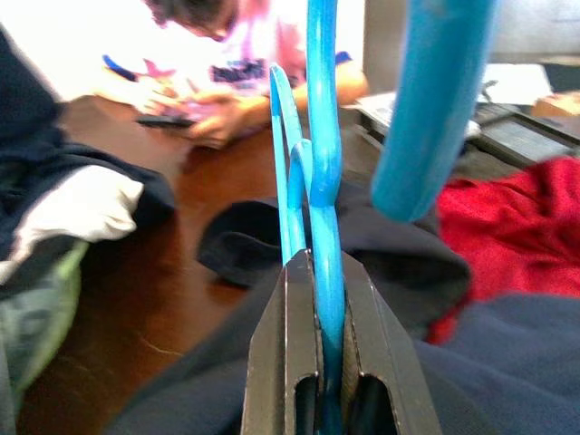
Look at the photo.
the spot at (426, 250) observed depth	24.7 cm
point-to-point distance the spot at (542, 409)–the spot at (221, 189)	39.4 cm
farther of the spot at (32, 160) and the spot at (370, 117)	the spot at (370, 117)
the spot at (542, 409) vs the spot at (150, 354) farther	the spot at (150, 354)
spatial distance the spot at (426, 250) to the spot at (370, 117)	28.1 cm
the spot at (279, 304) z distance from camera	7.8 cm
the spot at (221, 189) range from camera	47.1 cm
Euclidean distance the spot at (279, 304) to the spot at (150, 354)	23.8 cm
